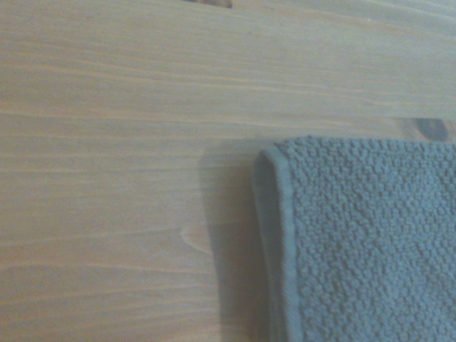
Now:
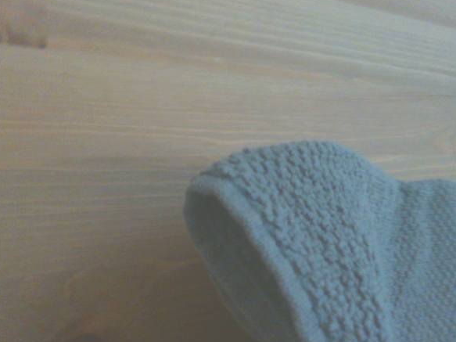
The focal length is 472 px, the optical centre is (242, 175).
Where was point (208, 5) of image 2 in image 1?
out of view
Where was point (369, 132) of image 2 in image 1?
out of view
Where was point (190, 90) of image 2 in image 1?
[347, 51]
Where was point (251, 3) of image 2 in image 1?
out of view
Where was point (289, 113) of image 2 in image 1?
[428, 76]
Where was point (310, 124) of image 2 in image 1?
[445, 87]
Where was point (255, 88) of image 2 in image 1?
[399, 50]
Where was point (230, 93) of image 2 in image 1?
[379, 55]
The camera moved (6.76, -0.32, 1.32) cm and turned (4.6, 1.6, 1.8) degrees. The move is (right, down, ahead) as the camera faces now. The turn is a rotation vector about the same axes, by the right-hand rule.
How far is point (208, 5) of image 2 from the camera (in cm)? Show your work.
Same point in image 1: out of view, so can't triangulate
Depth by eye ≈ 24.3 cm
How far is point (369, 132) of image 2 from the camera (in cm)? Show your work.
Same point in image 1: out of view, so can't triangulate
Depth by eye ≈ 28.6 cm
